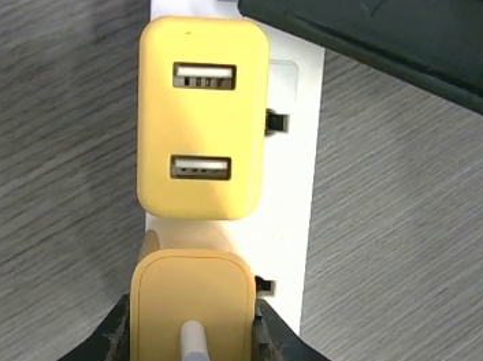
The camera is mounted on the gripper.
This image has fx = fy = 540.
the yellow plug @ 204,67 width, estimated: 26 mm
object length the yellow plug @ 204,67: 41 mm
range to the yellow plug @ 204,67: 110 mm
